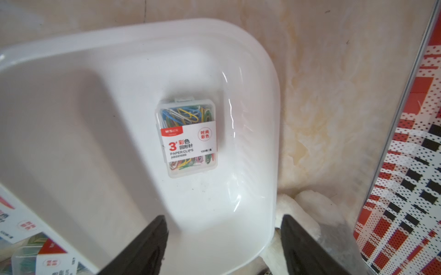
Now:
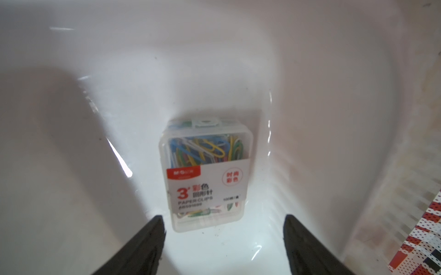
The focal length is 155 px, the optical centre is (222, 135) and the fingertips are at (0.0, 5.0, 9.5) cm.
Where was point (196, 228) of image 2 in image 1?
[185, 175]
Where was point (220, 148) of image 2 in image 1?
[195, 116]
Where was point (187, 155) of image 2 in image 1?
[173, 121]
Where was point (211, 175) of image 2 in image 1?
[190, 132]
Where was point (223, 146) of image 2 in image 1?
[197, 114]
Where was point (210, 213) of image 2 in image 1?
[194, 164]
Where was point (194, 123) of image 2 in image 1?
[176, 100]
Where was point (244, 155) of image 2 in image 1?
[212, 119]
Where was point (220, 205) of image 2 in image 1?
[199, 156]
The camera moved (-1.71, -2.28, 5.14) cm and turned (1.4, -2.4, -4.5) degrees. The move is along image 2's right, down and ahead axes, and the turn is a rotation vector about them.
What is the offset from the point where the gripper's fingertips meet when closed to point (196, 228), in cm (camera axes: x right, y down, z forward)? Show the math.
Match in image 1: (185, 175)
Lens distortion: small
Without the rotation = (185, 175) rotated by (-1.4, 2.4, 4.5) degrees = (188, 176)
Parallax in y = 176 - 228 = -52 px
Pixels from centre = 176 - 135 = 41 px
Depth = (focal length * move down - pixels from centre * move ahead) / parallax = (155 * (-2.28) - 41 * 5.14) / (-52) = (-353.4 - 210.74) / (-52) = -564.14 / (-52) = 10.8 cm
Right of the camera ~ -1.8 cm
Down from the camera ~ 6.0 cm
Offset = (right, down, depth) - fingertips = (-1.8, 6.0, 10.8) - (0.0, 5.0, 9.5) = (-1.8, 1.0, 1.3) cm
Between the fingers? maybe
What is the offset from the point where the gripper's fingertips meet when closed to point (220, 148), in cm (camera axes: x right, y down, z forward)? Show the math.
Match in image 1: (195, 116)
Lens distortion: small, but non-square pixels can throw off triangulation
Estimated depth ~ 8.8 cm
Right of the camera = (x - centre x) * depth / focal length = (220 - 222) * 8.8 / 155 = -0.1 cm
Down from the camera = (y - centre y) * depth / focal length = (148 - 135) * 8.8 / 155 = 0.7 cm
Offset = (right, down, depth) - fingertips = (-0.1, 0.7, 8.8) - (0.0, 5.0, 9.5) = (-0.1, -4.3, -0.7) cm
Between the fingers? no
